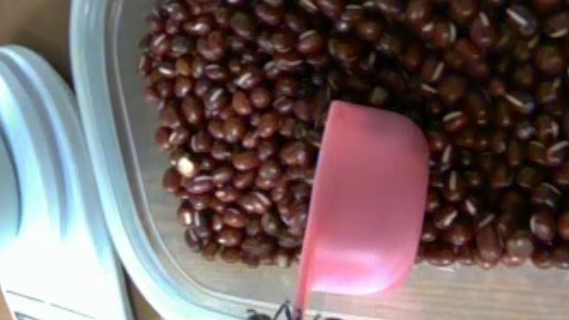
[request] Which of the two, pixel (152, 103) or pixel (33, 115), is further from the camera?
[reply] Pixel (33, 115), I'd say.
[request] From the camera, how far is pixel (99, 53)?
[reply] Approximately 16.8 centimeters.
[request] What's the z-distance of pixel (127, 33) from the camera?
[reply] 16.8 centimeters, roughly.
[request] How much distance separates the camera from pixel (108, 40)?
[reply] 16.7 centimeters from the camera.
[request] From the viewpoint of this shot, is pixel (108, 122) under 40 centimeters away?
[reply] Yes
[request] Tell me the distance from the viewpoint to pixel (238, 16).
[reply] Roughly 15.3 centimeters.
